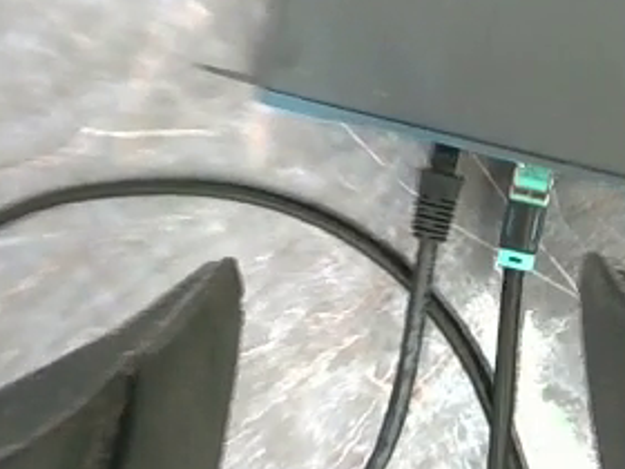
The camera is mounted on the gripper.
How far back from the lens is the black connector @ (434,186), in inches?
Around 10.6 in
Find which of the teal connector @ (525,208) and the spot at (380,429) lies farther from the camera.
The spot at (380,429)
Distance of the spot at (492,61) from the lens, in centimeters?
Around 23.9 cm
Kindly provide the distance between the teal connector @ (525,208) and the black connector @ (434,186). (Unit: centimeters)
Around 2.9 cm
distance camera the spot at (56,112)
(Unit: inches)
Around 13.0 in
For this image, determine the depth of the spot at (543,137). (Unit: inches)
Around 9.3 in
